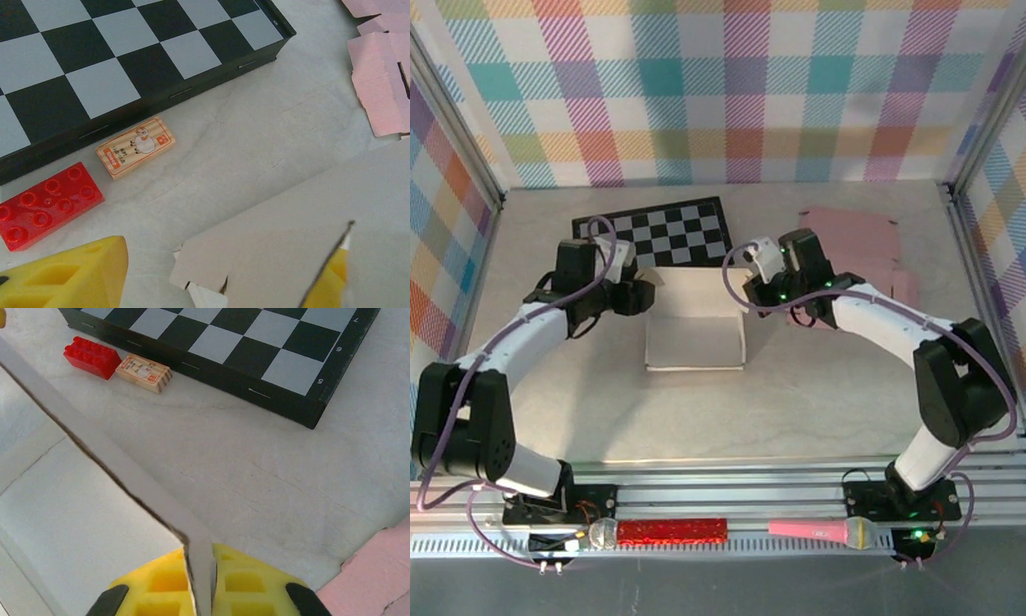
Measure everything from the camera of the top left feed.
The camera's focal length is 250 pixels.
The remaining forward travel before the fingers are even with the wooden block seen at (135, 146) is 11.8 cm.
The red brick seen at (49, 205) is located 12.9 cm from the end effector's fingertips.
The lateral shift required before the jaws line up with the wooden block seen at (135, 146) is 5.4 cm to the left.
